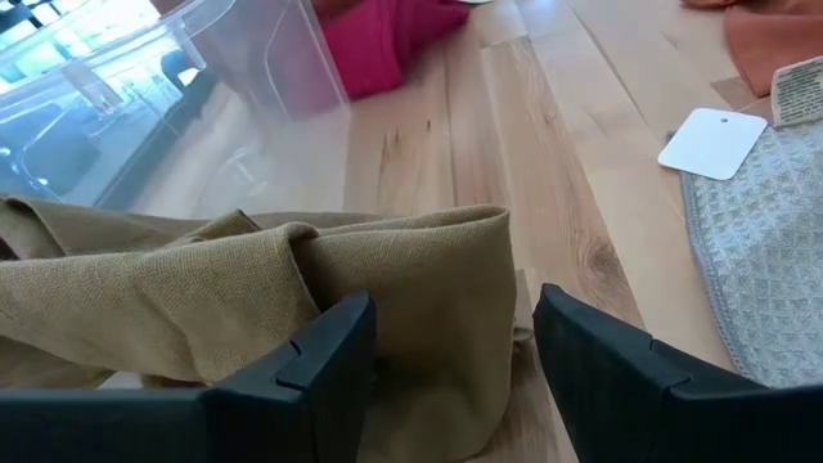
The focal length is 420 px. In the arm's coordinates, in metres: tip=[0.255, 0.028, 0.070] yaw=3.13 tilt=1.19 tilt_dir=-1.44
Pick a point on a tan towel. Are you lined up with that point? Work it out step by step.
Tan towel: pixel (246, 302)
Going straight down, the gripper lands at: (509, 422)
Error right in the picture ≈ -0.056 m
Error up in the picture ≈ 0.005 m
Picture right, in the arm's axes = (cos(yaw), sin(yaw)) = (cos(3.13), sin(3.13)) = (-1.000, 0.012)
Picture up, in the arm's axes = (-sin(yaw), cos(yaw)) = (-0.012, -1.000)
Move = error right * picture right + error up * picture up = -0.056 * (-1.000, 0.012) + 0.005 * (-0.012, -1.000) = (0.056, -0.006) m
Target = tip + move = (0.255, 0.028) + (0.056, -0.006) = (0.311, 0.022) m
Distance to move = sqrt(0.056^2 + (-0.006)^2) = 0.056 m
Lined up (within 0.02 m)? 0.056 >= 0.02, so no
